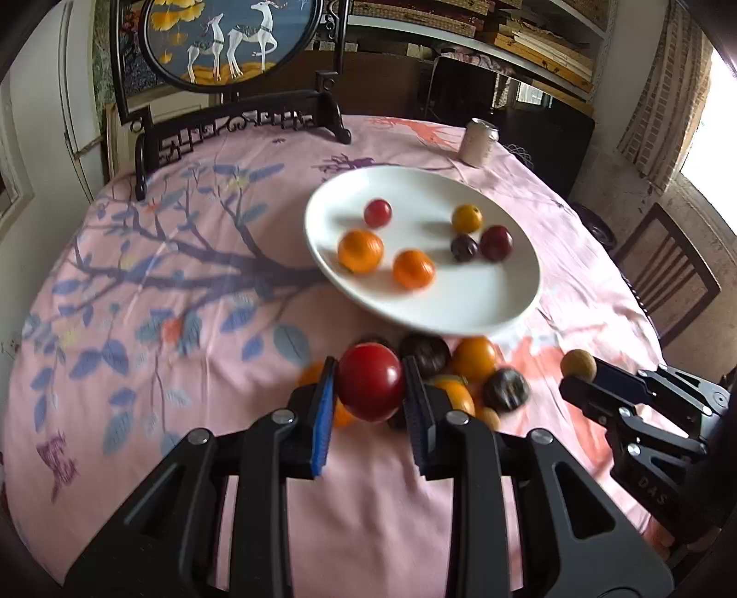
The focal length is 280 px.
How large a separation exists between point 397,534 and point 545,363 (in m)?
0.199

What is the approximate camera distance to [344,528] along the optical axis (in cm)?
13.2

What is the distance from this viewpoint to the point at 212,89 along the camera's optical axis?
316mm

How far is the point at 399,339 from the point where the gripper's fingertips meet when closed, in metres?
0.100

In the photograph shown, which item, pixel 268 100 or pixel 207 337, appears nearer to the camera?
pixel 207 337

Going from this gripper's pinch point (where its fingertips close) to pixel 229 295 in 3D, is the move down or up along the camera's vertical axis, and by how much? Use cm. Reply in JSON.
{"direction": "up", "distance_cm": 3.2}

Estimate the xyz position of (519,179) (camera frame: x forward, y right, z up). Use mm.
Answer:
(476, 303, 226)

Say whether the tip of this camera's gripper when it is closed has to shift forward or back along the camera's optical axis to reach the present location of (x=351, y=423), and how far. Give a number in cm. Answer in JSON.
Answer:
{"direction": "forward", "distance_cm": 4.9}

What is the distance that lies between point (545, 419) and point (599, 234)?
1.362 meters

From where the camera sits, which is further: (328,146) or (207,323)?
(328,146)

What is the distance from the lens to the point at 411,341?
0.688ft

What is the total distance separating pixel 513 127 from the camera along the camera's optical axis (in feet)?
6.079

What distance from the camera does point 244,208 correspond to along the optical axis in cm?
30.9

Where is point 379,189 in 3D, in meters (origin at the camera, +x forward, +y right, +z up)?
(0.339, 0.014, 0.129)

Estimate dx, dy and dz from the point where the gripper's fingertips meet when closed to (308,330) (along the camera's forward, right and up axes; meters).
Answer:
(0.091, -0.048, 0.004)

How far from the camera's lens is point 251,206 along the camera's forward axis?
0.311 metres

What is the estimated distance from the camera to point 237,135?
0.456 metres

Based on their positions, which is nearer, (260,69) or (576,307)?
(576,307)

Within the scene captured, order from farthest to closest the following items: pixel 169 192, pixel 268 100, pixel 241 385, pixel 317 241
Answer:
1. pixel 268 100
2. pixel 169 192
3. pixel 317 241
4. pixel 241 385

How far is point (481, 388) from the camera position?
0.200m

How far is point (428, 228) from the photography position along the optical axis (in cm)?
31.8

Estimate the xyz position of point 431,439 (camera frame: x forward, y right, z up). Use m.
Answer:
(0.070, 0.018, -0.041)

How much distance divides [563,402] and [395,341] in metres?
0.172

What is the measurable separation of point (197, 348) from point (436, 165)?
0.442m

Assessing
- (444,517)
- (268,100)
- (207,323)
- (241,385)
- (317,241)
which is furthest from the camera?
(268,100)

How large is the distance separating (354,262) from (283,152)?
30.4 centimetres

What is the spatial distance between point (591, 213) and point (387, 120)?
1.314 m
